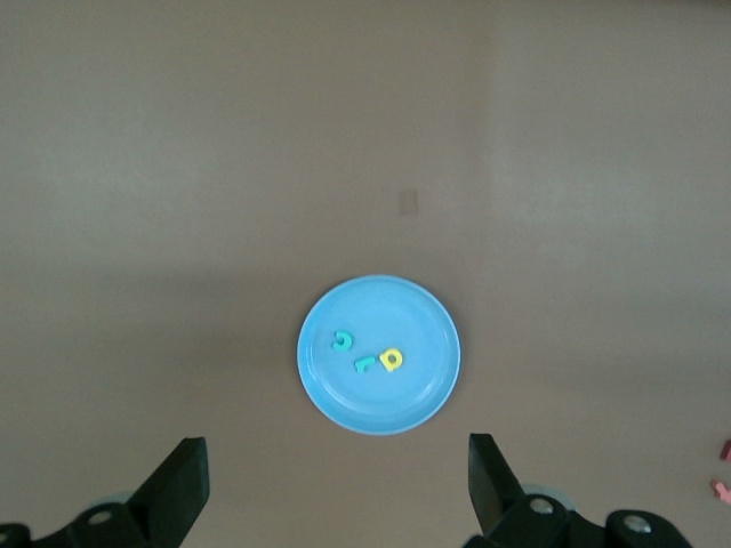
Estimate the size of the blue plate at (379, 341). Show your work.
Physical size ≈ 19.8 cm
Edge pixels: (297, 355), (459, 355)
Apparent size = 459 - 297 = 162 px
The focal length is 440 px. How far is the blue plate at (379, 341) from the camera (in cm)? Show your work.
Depth = focal length · physical size / apparent size = 440 · 19.8 / 162 = 53.8 cm
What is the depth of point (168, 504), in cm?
11.9
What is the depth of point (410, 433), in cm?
57.2
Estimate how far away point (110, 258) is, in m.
0.555
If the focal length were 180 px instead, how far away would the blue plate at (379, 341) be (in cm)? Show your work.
Depth = focal length · physical size / apparent size = 180 · 19.8 / 162 = 22.0 cm
